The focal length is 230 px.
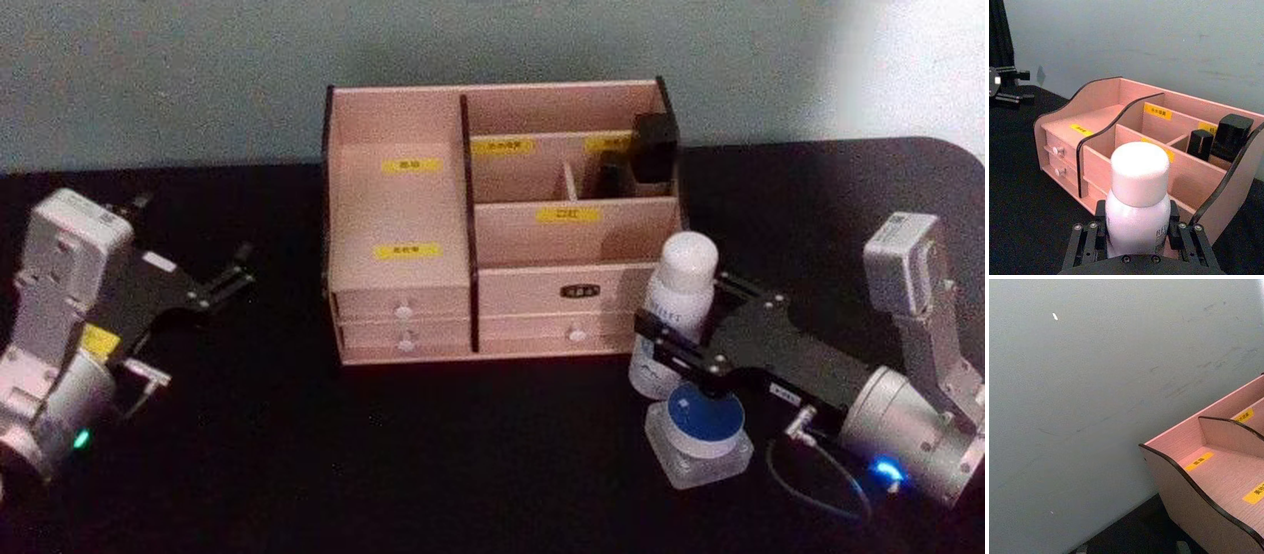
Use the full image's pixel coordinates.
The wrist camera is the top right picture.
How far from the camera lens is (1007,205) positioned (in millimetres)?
310

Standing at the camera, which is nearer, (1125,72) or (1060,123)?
(1060,123)

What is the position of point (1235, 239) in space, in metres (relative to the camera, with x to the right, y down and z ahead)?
(0.133, 0.125, 0.274)

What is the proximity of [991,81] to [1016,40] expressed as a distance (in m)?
0.63

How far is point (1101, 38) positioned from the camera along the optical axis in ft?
1.87

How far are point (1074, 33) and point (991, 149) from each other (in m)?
0.39

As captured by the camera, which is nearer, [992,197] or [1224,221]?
[1224,221]

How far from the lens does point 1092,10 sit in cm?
56.2

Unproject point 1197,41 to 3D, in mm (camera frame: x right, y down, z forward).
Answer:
(128, -174, 407)

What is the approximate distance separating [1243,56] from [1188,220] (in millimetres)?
297

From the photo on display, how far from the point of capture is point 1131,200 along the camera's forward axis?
0.12m

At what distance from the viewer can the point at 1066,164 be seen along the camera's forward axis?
329 mm

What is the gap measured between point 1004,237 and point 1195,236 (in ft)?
0.77

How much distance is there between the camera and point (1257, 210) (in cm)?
32.1

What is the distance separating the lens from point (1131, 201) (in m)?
0.12

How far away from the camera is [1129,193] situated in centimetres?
12.2

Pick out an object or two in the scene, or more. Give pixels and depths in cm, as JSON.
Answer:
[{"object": "facial cleanser", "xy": [1135, 197], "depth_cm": 12.2}]
